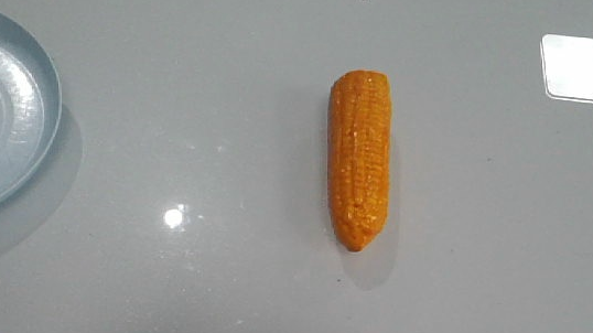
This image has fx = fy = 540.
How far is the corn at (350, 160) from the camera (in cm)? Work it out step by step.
Real size ≈ 4.0 cm
Edge pixels: (328, 160), (389, 161)
Size in pixels = √((389 − 328)² + (161 − 160)²) = 61 px
Depth = focal length × real size ÷ size in pixels = 540 × 4.0 ÷ 61 = 35.4 cm
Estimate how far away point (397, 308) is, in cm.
34.1
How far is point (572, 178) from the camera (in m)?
0.392
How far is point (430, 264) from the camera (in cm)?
35.6
